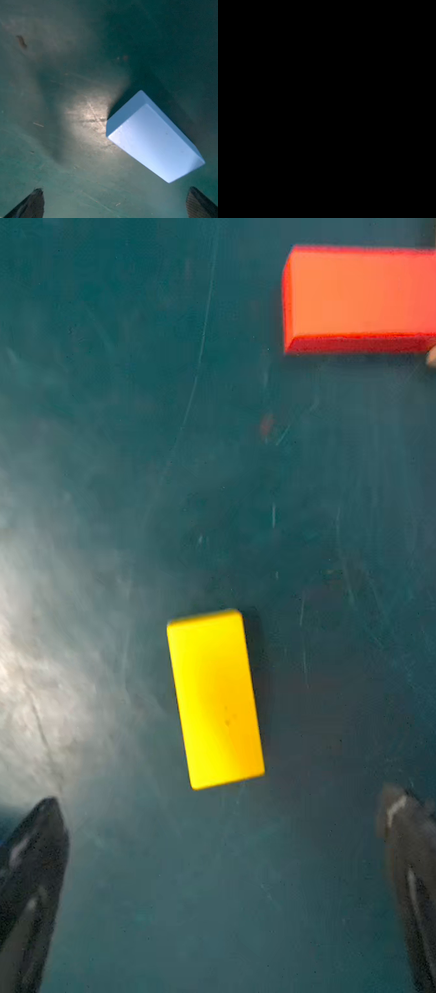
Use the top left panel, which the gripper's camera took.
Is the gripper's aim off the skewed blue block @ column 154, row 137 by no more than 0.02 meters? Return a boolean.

false

